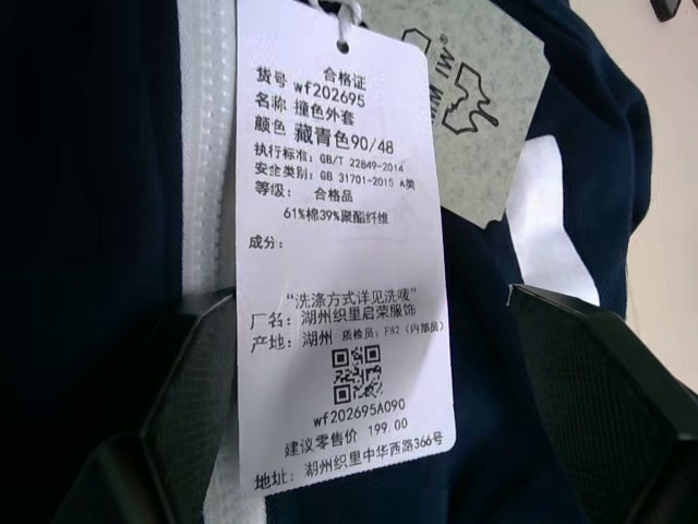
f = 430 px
**Question:** Locate a grey tag and estimate the distance from the camera (millimeters).
**Answer:** column 480, row 98, 136 millimetres

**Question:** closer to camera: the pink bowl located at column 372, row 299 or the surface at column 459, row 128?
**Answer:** can't see any pink bowl

**Question:** Locate the white paper tag with one point.
**Answer:** column 338, row 250

